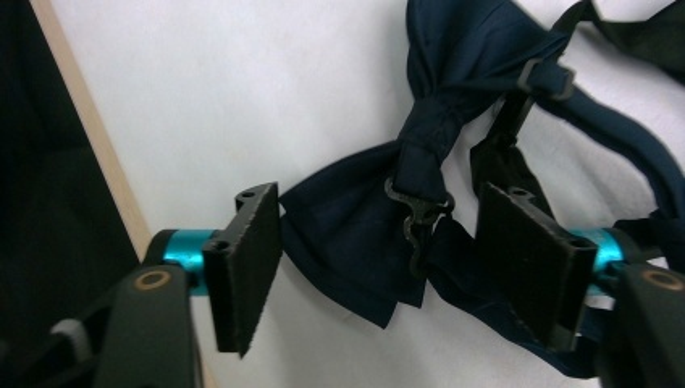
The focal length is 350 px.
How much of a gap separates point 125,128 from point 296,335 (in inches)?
3.82

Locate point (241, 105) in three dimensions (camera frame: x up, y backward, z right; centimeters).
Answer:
(3.2, -12.8, -3.7)

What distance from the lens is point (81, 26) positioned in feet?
0.44

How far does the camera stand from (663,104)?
122 millimetres

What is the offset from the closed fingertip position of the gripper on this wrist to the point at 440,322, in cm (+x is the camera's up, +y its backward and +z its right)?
(-3.4, -0.3, 2.3)

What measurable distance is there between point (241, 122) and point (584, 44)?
0.418ft

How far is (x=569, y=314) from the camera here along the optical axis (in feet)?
0.21

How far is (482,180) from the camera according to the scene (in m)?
0.10

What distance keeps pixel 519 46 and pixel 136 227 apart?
5.71 inches

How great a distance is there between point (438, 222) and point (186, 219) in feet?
0.28

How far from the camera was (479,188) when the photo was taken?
0.338 ft

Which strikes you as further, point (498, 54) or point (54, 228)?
point (54, 228)

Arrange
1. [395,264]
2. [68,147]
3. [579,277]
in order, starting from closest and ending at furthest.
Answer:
[579,277]
[395,264]
[68,147]

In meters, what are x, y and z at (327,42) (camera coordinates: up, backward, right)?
(0.056, -0.130, -0.006)

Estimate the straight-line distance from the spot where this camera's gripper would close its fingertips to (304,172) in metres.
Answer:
0.03

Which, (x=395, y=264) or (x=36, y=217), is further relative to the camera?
(x=36, y=217)

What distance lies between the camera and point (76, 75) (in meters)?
0.13

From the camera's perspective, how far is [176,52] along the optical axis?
0.431 feet

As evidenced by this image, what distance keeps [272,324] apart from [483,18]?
0.401 feet

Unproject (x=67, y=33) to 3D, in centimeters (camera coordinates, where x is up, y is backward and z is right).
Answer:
(6.2, -13.5, -10.7)

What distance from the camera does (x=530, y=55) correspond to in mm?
109

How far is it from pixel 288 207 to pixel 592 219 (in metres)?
0.10

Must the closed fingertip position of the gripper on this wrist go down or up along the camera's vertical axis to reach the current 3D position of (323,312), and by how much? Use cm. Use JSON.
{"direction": "down", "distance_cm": 3.1}

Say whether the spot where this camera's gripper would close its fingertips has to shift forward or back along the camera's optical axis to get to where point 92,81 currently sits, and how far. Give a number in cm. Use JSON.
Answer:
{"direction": "forward", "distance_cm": 1.9}

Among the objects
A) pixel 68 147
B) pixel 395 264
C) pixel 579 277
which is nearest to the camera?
pixel 579 277

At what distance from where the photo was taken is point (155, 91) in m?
0.13

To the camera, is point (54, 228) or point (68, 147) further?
point (68, 147)
